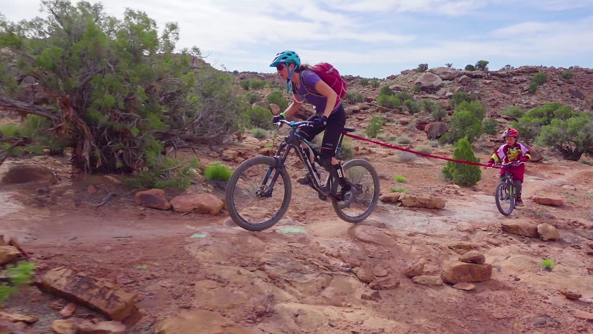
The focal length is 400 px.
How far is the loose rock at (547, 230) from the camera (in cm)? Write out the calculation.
Opposite edges: (537, 232), (558, 232)
Physical size: about 32.1 cm
Size in the image = 558 - 537 = 21 px
Depth = focal length * physical size / size in the image = 400 * 32.1 / 21 = 611.4 cm
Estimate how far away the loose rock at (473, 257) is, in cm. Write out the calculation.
Opposite edges: (459, 257), (485, 260)
Physical size: about 29.2 cm
Size in the image = sqrt((485 - 459)^2 + (260 - 257)^2) = 26 px
Depth = focal length * physical size / size in the image = 400 * 29.2 / 26 = 449.2 cm
